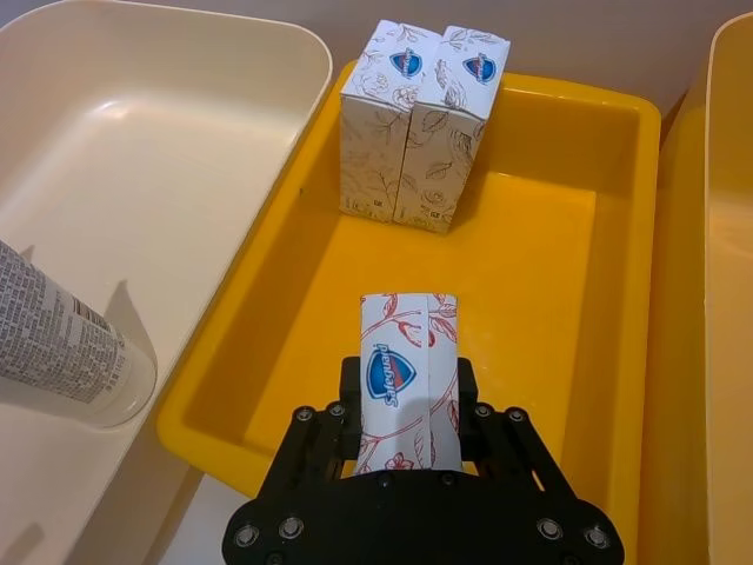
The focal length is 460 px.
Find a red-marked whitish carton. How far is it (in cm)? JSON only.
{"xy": [461, 85], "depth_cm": 21.4}
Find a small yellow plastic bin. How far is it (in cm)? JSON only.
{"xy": [542, 258], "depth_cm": 28.4}
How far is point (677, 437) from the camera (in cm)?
14.1
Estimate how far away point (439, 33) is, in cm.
26.5
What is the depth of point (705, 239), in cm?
15.3
